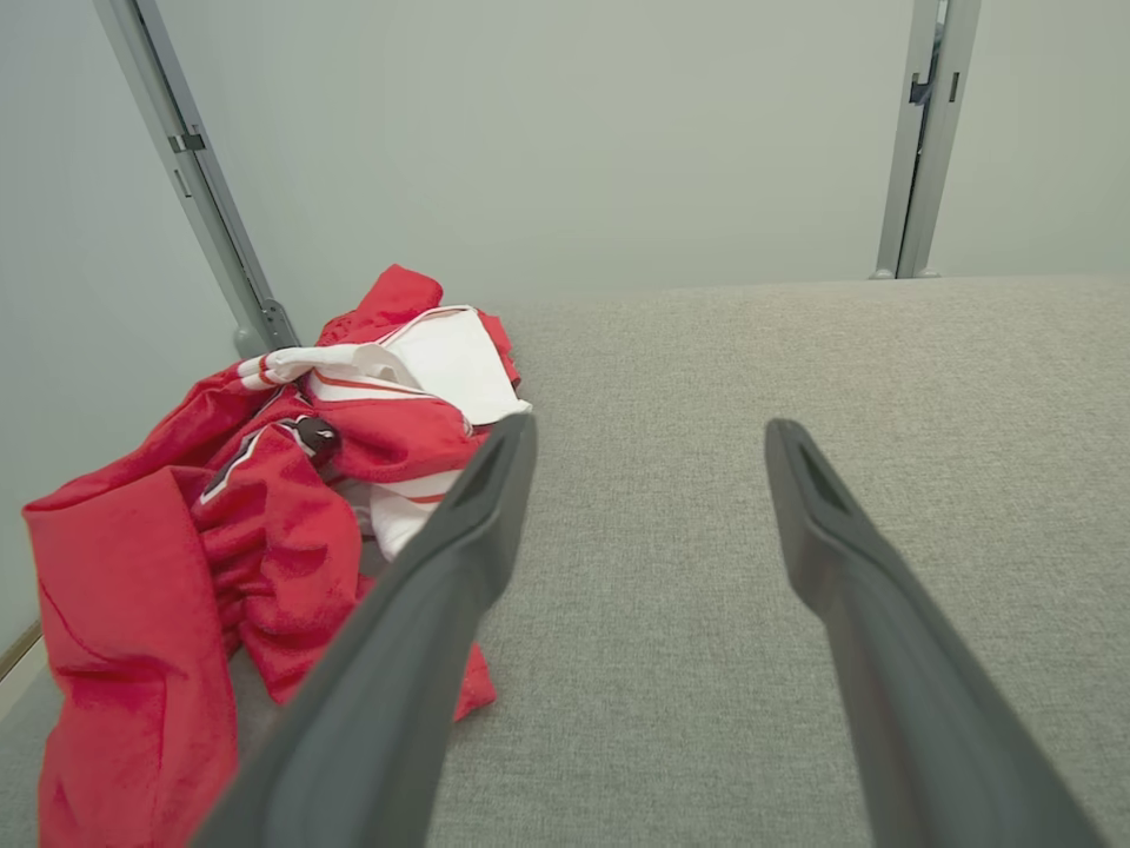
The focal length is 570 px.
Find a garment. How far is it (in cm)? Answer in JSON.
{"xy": [195, 543], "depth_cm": 22.1}
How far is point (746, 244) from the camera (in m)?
0.848
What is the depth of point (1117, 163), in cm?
74.6
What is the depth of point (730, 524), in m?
0.272
